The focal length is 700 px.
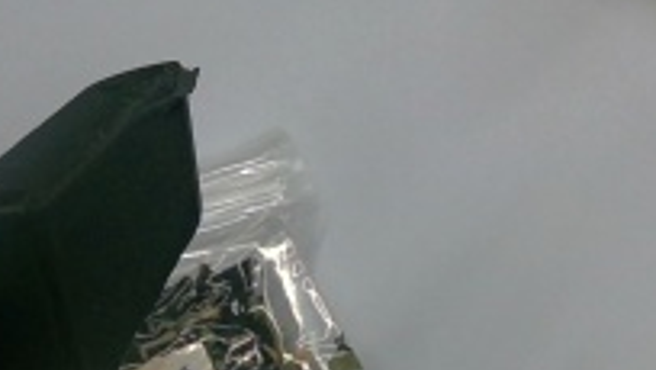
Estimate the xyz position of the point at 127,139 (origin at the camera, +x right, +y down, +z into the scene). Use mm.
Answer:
(-22, -5, 82)

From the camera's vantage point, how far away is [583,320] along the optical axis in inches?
9.30

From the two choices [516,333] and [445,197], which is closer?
[516,333]

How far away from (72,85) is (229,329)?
12.8 cm

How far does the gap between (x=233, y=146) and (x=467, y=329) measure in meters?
0.111

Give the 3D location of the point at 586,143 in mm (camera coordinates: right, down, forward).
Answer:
(109, -17, 281)

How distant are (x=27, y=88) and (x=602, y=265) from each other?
0.229 metres

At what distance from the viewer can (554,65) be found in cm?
30.5

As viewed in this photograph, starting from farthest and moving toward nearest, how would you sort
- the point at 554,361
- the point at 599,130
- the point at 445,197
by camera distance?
the point at 599,130 > the point at 445,197 > the point at 554,361

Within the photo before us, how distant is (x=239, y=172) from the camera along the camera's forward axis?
0.856ft

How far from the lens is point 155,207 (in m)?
0.089

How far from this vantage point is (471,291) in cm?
24.2

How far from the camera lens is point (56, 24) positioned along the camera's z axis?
306 mm

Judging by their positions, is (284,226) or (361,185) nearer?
(284,226)

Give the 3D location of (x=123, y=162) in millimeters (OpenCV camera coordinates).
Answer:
(-22, -3, 82)

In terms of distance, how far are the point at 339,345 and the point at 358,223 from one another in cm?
5.2

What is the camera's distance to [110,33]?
11.99 inches

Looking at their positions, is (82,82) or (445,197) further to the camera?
(82,82)

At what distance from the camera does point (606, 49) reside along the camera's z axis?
0.312 m

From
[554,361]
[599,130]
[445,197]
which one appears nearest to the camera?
[554,361]

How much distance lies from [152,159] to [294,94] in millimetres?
205

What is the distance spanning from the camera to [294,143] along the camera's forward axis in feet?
0.901
